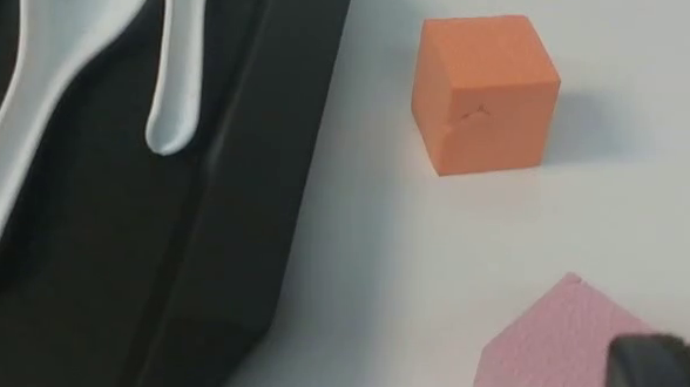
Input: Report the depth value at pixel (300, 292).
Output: 28.8 centimeters.
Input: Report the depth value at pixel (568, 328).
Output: 23.9 centimeters.
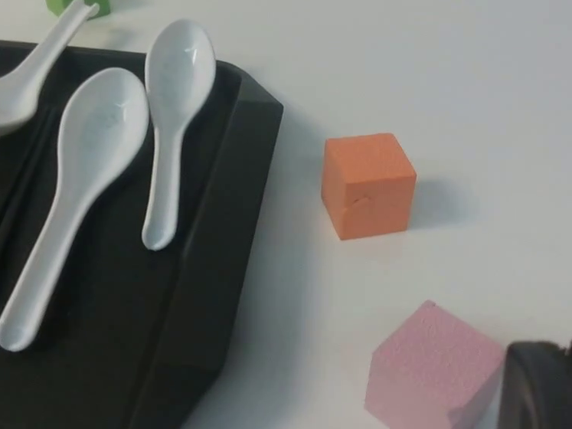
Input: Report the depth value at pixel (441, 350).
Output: 23.2 centimeters.
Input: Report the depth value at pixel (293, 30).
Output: 48.6 centimeters.
